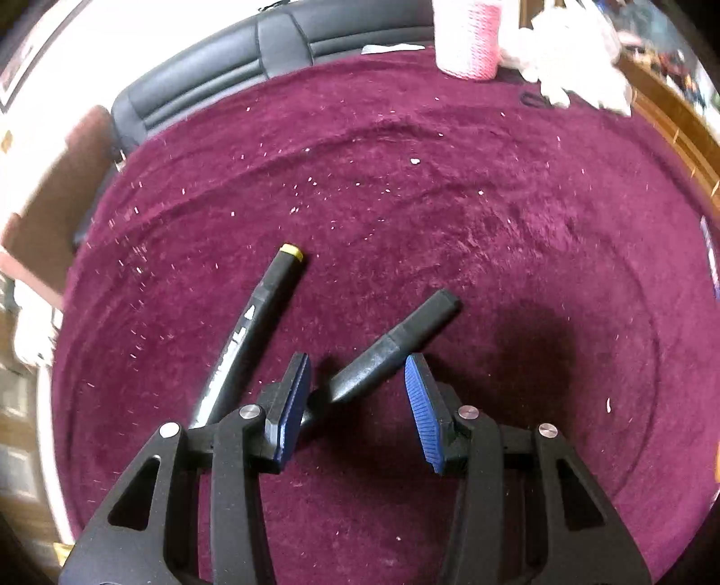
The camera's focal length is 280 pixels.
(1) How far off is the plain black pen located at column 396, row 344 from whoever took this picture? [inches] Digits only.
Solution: 4.8
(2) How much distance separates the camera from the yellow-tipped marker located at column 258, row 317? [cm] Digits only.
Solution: 13.3
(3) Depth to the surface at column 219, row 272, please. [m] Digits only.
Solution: 0.165
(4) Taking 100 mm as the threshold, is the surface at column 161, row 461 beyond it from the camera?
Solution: no
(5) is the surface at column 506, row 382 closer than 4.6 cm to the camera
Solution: no
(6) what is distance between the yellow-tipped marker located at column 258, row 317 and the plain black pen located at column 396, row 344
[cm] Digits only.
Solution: 6.9
